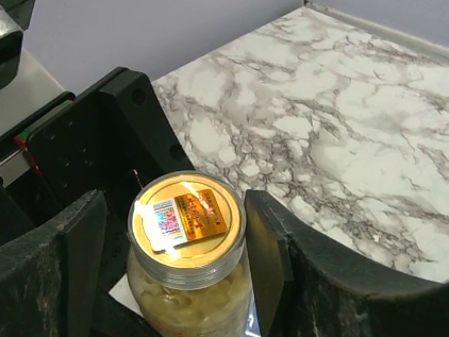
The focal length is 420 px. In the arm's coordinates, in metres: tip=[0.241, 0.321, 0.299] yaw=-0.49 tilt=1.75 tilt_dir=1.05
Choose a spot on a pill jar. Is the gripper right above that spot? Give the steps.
Pill jar: at (187, 264)
Spot straight below the gripper: (174, 197)
Error right in the picture ≈ 0.004 m
Error up in the picture ≈ -0.027 m
Picture right, in the arm's axes = (cos(yaw), sin(yaw)) = (cos(-0.49), sin(-0.49)) = (0.882, -0.471)
Picture up, in the arm's axes = (-sin(yaw), cos(yaw)) = (0.471, 0.882)
Move = error right × picture right + error up × picture up = 0.004 × (0.882, -0.471) + (-0.027) × (0.471, 0.882) = (-0.009, -0.026) m
Goal = tip + move = (0.241, 0.321) + (-0.009, -0.026) = (0.232, 0.295) m
Distance to move = √((-0.009)² + (-0.026)²) = 0.028 m
Lined up (within 0.02 m)? 0.028 ≥ 0.02, so no
